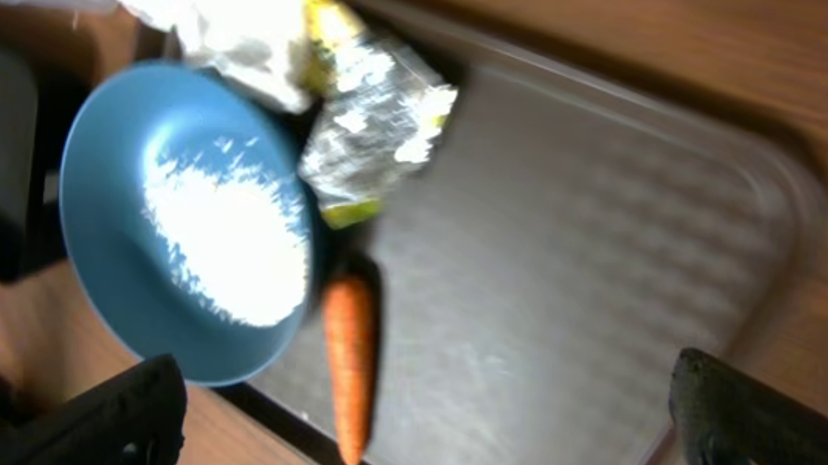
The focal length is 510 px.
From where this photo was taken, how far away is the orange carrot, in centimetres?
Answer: 30
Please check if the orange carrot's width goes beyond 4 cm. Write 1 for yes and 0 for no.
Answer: 0
